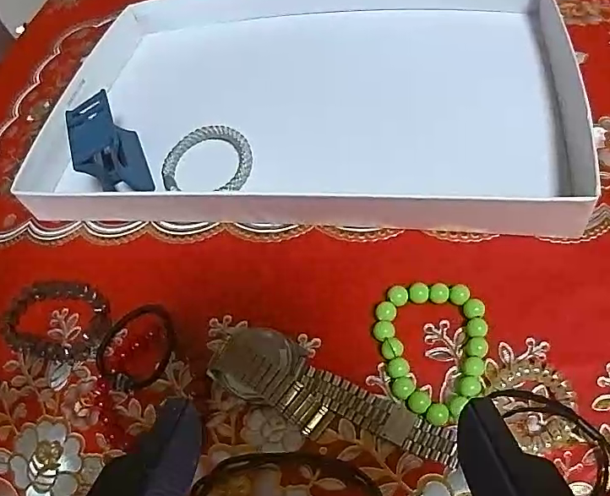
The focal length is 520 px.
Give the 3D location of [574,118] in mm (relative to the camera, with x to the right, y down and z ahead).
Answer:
(145, -72, 250)

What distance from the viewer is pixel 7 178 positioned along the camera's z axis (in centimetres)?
35.8

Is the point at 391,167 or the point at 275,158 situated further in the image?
the point at 275,158

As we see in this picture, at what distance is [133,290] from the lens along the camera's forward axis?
271 millimetres

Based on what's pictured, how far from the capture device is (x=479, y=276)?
0.765 ft

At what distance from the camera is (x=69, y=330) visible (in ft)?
0.874

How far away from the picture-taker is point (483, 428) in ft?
0.320

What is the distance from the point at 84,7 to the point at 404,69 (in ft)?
1.289

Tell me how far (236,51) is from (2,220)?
21.1 cm

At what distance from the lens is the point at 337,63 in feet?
1.094

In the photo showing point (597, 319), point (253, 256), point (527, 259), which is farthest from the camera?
point (253, 256)

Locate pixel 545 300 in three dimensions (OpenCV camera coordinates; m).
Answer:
(0.110, 0.023, 0.220)

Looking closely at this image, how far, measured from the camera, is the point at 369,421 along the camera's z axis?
207 mm

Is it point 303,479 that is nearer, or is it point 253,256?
point 303,479

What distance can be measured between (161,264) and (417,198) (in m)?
0.141

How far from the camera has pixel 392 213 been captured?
0.242 m

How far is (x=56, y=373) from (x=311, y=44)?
27.2cm

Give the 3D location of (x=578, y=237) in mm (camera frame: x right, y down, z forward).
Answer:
(133, -7, 230)

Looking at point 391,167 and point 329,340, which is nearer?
point 329,340

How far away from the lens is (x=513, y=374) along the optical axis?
20.5 cm

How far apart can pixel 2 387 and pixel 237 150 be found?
0.196 m

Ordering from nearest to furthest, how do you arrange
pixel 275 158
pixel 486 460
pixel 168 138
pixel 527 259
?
pixel 486 460 < pixel 527 259 < pixel 275 158 < pixel 168 138

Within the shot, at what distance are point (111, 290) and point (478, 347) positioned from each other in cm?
19.3
